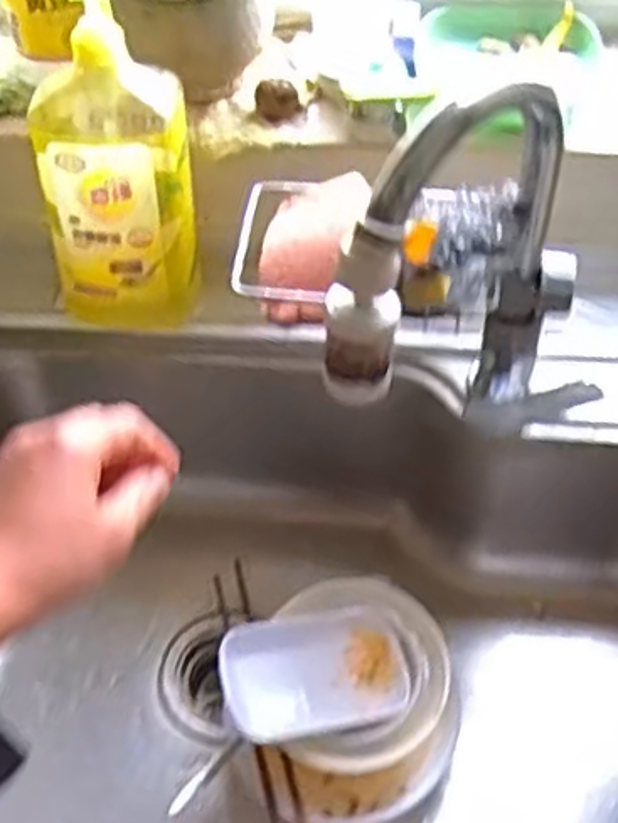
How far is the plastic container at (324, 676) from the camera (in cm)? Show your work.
Edges: (217, 673), (409, 675)
Physical span ≈ 14.6 cm
Span in the image = √((409 - 217)² + (675 - 673)²) = 192 px
Focal length ≈ 1000 px
Depth = focal length · physical span / span in the image = 1000 · 14.6 / 192 = 76.0 cm
